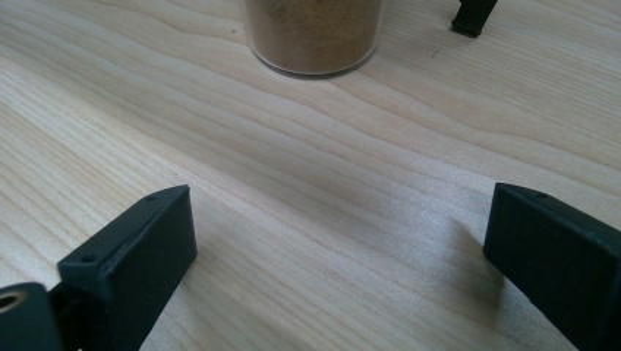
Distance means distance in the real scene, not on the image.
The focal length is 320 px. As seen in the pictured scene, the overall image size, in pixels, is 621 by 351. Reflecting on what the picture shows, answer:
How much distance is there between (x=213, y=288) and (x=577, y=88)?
13.5 centimetres

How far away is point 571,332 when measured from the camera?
0.187ft

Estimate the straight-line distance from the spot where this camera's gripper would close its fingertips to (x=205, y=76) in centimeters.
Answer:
6.4

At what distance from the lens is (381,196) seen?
92 mm

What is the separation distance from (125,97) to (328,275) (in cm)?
9.2

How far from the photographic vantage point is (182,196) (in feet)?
0.231

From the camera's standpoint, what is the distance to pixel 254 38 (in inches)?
4.33

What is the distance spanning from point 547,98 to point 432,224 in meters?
0.065

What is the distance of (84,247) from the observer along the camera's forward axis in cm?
5.2

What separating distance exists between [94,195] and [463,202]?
0.107 metres

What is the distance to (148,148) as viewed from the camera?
0.101 metres

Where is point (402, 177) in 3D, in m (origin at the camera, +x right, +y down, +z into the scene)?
(0.028, 0.000, 0.095)

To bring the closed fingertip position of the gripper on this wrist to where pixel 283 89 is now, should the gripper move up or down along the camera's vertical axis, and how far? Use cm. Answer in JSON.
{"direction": "up", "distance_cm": 3.9}

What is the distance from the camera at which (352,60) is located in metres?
0.110

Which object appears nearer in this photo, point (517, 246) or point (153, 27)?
point (517, 246)

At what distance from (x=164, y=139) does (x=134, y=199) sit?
0.022 meters

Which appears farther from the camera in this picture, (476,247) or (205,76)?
(205,76)

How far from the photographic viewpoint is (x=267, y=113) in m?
0.106

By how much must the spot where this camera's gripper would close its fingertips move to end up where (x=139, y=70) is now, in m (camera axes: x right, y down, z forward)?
(-0.071, -0.047, 0.004)

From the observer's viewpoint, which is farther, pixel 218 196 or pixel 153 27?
pixel 153 27

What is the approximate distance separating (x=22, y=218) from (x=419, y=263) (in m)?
0.111

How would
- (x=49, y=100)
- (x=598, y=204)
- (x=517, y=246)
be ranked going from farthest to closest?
(x=49, y=100) > (x=598, y=204) > (x=517, y=246)

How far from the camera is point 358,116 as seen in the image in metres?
0.105

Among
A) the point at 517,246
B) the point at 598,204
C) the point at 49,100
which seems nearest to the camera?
the point at 517,246

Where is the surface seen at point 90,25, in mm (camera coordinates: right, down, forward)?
(-90, -62, 129)

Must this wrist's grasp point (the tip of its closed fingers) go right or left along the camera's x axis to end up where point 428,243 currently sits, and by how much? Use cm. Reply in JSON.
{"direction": "right", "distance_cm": 2.3}

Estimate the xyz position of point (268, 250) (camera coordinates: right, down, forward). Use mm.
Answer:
(-11, 20, 85)
